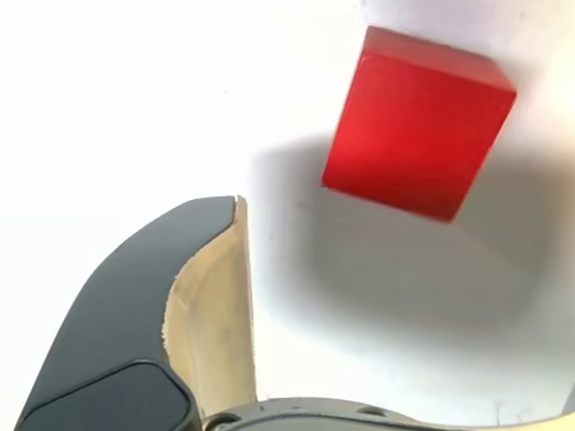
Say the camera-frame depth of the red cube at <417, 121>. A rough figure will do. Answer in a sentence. The distance between the lens and the red cube at <417, 121> is 14 cm.
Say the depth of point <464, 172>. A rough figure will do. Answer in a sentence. The distance between the lens and point <464, 172> is 14 cm.
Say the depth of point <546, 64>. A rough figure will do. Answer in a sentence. The distance between the lens and point <546, 64> is 16 cm.
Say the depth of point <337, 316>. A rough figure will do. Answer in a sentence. The distance between the lens and point <337, 316> is 23 cm.
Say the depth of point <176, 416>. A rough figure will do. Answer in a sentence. The distance between the lens and point <176, 416> is 6 cm.
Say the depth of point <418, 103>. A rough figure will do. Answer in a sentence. The distance between the lens and point <418, 103> is 13 cm.
